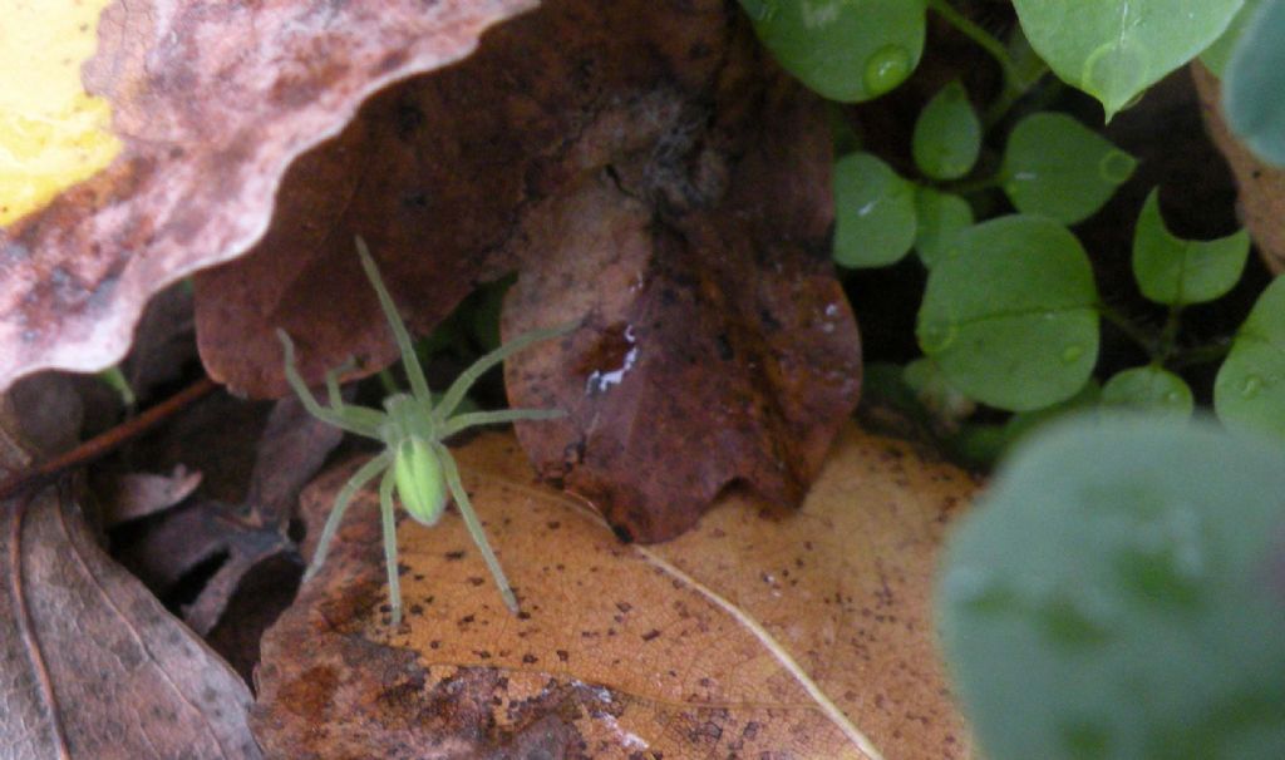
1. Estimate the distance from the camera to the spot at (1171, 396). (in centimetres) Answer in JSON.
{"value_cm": 12}
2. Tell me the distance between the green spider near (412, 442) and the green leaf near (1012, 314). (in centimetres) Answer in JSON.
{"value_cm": 5}
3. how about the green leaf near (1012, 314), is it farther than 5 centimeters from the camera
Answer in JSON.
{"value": true}
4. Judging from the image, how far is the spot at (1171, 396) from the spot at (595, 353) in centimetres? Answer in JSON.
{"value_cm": 4}
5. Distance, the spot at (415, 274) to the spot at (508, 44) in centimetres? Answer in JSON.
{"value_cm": 2}
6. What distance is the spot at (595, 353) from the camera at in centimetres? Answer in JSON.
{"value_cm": 13}
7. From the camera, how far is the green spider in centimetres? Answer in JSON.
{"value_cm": 12}
